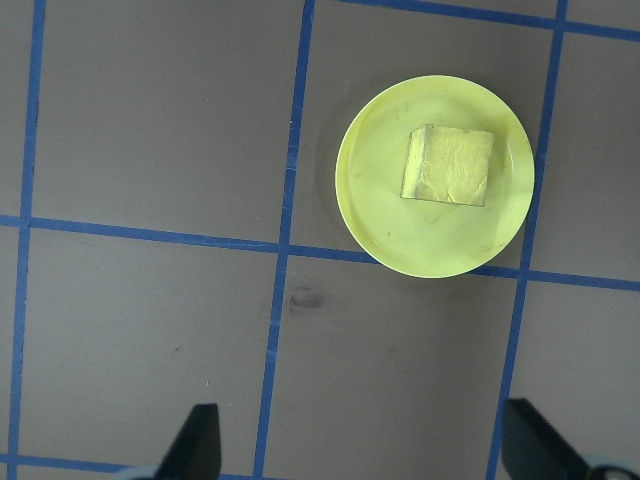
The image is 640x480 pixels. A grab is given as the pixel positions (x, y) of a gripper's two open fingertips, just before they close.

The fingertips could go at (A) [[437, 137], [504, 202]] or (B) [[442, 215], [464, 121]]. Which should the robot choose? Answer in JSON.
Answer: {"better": "B", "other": "finger_hits_object"}

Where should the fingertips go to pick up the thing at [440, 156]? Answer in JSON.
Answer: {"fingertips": [[429, 214], [448, 121]]}

